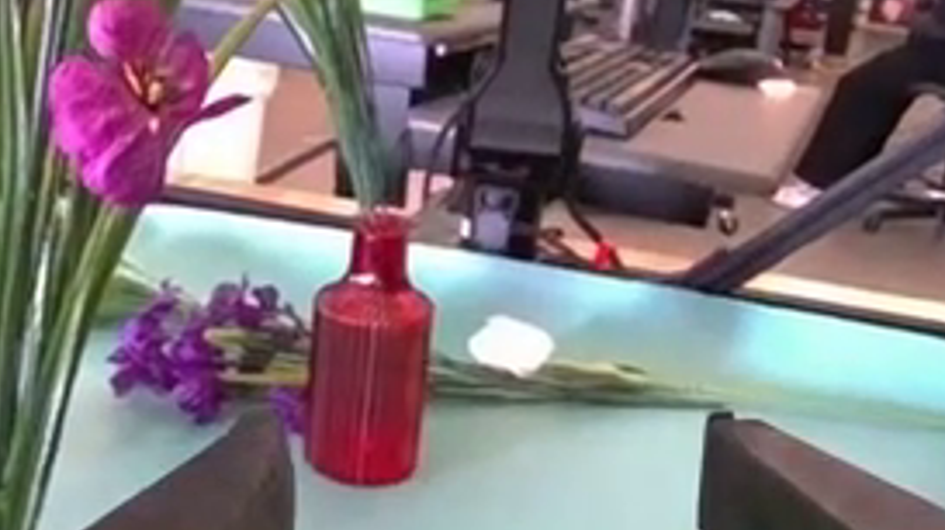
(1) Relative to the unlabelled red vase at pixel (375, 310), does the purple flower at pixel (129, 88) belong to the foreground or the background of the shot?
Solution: the foreground
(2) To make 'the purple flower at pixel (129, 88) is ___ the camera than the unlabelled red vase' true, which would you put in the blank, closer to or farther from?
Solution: closer to
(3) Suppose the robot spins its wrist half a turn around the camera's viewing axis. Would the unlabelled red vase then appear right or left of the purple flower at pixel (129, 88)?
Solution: left
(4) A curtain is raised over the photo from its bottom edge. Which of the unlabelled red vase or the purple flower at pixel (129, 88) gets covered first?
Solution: the unlabelled red vase
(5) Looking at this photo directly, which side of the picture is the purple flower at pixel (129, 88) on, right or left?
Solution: left
